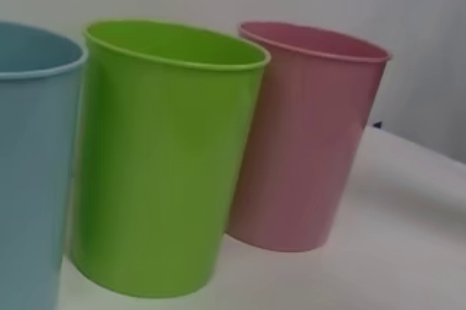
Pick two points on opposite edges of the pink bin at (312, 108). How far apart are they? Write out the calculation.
Physical span: about 25.0 cm
Opposite edges: (303, 250), (315, 30)
Apparent span = sqrt((315 - 303)^2 + (250 - 30)^2) = 220 px
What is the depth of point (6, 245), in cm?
38.3
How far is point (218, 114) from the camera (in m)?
0.438
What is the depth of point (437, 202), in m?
0.742
